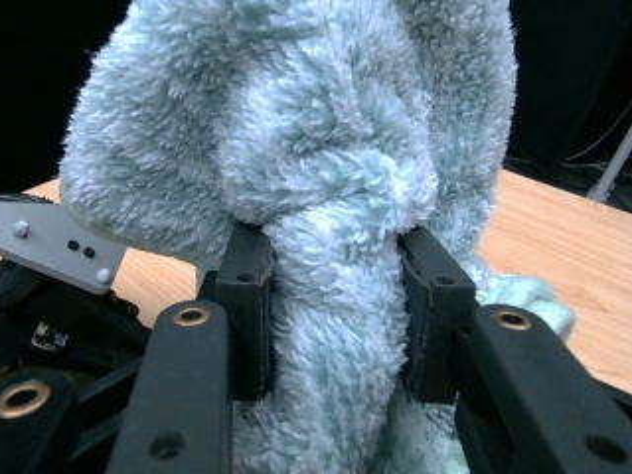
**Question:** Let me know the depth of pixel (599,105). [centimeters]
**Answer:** 160.9 cm

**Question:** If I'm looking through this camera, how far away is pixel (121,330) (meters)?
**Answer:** 0.229 m

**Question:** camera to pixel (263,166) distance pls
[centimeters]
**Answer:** 8.6 cm

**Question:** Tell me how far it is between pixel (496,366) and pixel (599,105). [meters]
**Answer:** 1.907 m

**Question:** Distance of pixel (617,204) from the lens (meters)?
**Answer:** 1.669 m

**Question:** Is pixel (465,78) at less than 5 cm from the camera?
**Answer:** no

